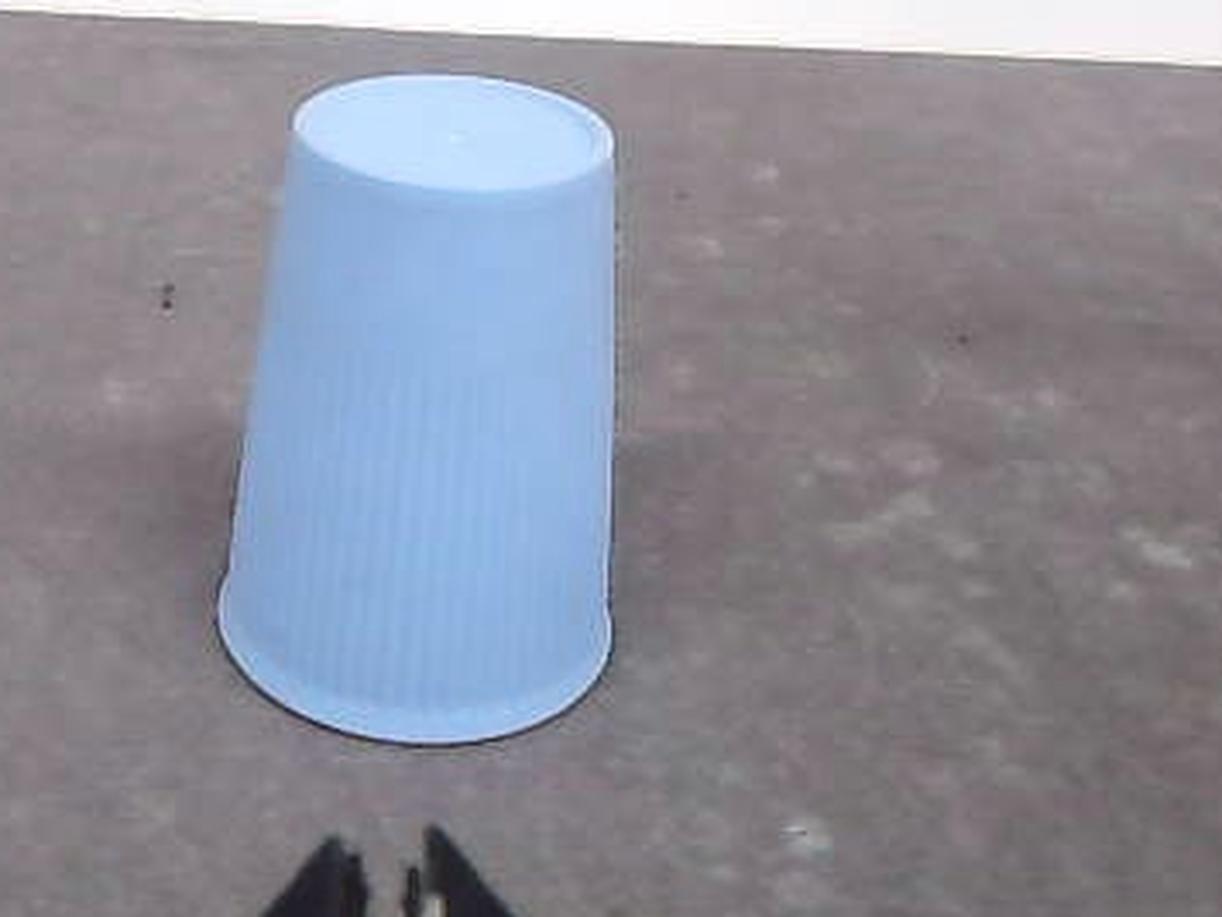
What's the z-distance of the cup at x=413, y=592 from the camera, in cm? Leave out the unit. 28.6
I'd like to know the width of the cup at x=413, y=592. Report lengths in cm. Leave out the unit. 6.8
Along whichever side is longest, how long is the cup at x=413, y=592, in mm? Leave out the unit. 125
